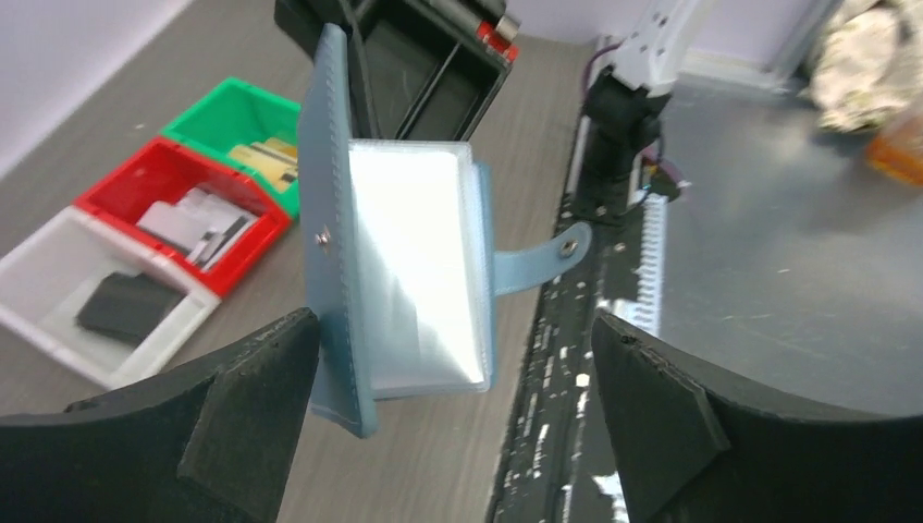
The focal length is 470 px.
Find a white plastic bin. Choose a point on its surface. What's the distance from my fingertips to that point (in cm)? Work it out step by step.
Where the fingertips would meet: at (453, 321), depth: about 14.9 cm
White plastic bin: at (59, 264), depth: about 48.8 cm
Forward = object depth - fingertip depth = 48.8 - 14.9 = 33.9 cm
Right of the fingertips: about -41.9 cm
Down from the fingertips: about -1.8 cm
Distance = sqrt(forward^2 + right^2 + down^2) = sqrt(33.9^2 + (-41.9)^2 + (-1.8)^2) = 53.9 cm
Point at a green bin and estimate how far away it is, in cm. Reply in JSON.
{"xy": [242, 114], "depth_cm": 61.6}
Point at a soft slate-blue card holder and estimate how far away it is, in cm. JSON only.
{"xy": [520, 269], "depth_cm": 22.2}
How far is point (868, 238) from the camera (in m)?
0.598
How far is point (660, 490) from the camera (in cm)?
9.8
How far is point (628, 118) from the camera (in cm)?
51.7
